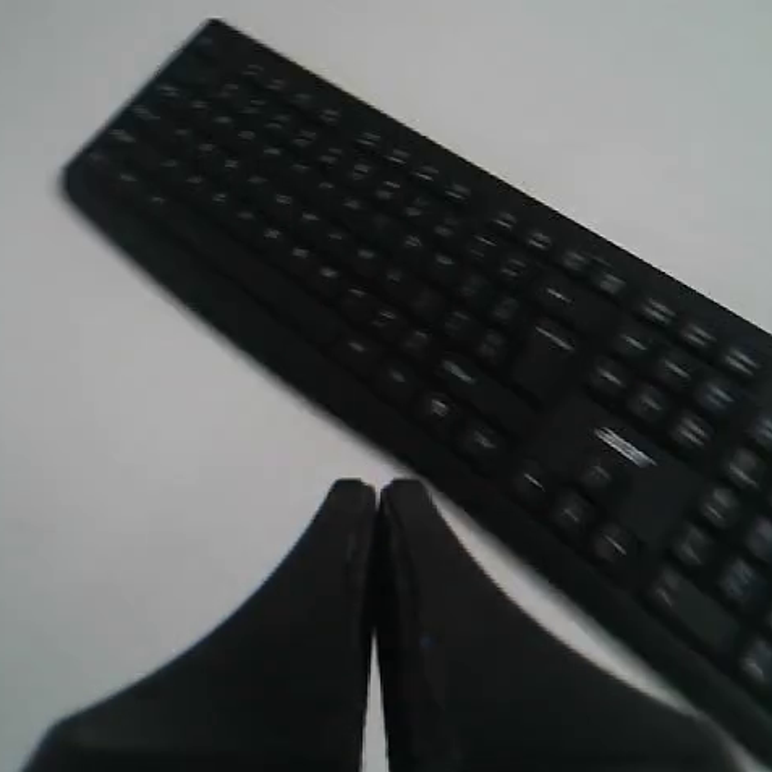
Teleop check — nudging the hand 3 inches forward, would it still be short of the keyboard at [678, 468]? (Y/N)
=> Y
Estimate how far the keyboard sits to the left or right of the gripper tips. Answer in inches. Digits only. Count right as positive.
=> 5
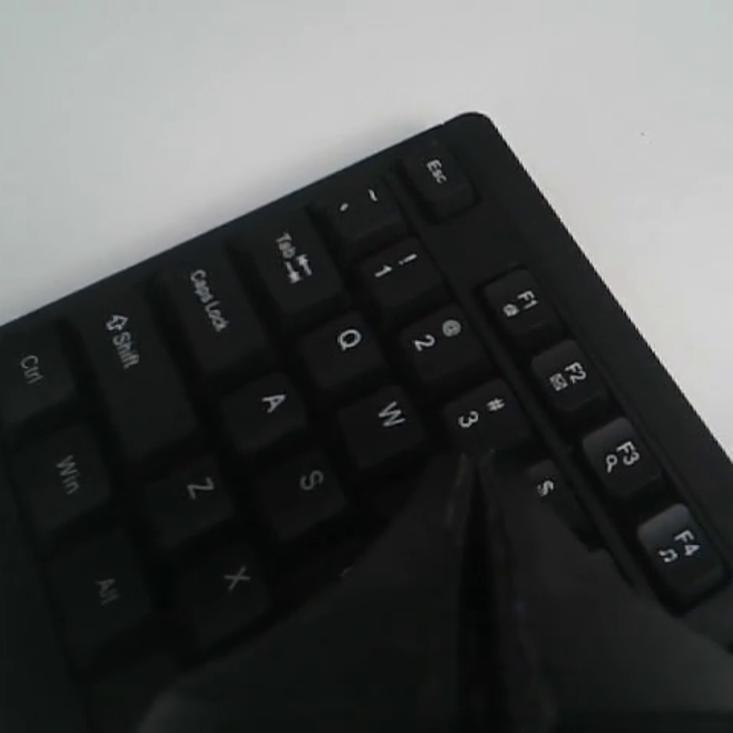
Teleop check — nudging the hand 0.75 inches forward, would it still be short of the keyboard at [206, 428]? (Y/N)
=> Y
Estimate how far the keyboard sits to the left or right of the gripper tips. Answer in inches. Digits only. Count right as positive.
=> -2
